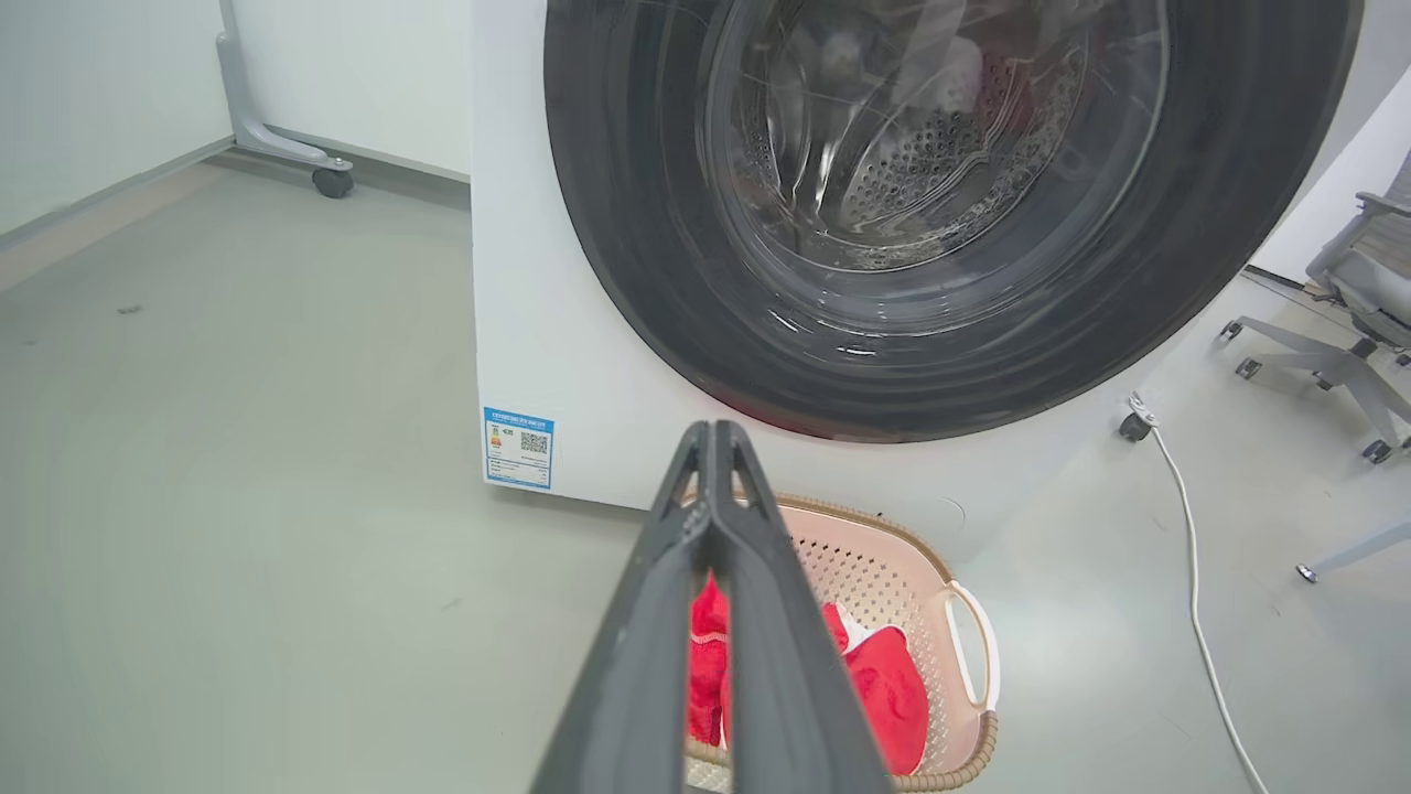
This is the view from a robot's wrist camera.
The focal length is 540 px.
<question>Should a planner that only sees the right half of the picture be able to grasp the white washer near x=997, y=233?</question>
<answer>Yes</answer>
<question>If the white washer near x=997, y=233 had to be moved to sit on the centre marker, should it go left or right?</question>
<answer>Left</answer>
